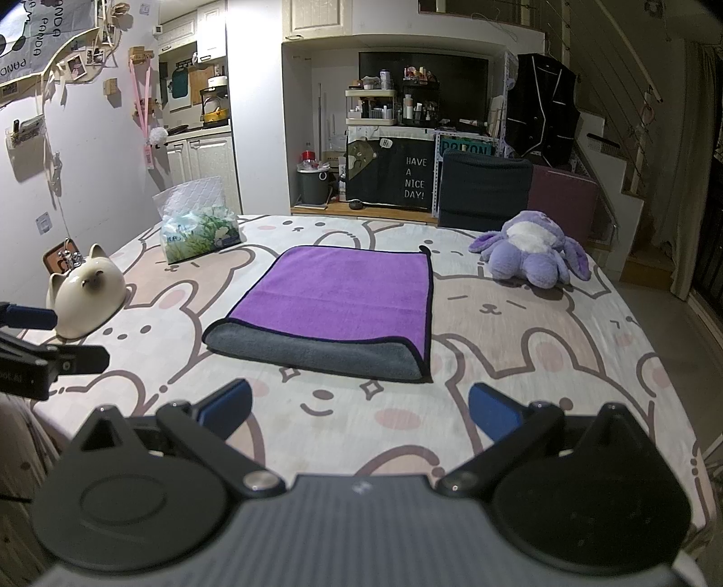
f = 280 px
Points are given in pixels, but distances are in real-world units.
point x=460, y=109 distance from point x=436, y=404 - 71 in.
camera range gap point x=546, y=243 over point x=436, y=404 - 6 in.
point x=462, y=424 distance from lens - 8 in.
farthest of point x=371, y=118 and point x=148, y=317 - Point x=371, y=118.
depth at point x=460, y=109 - 54 in.
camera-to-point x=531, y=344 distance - 11 in.
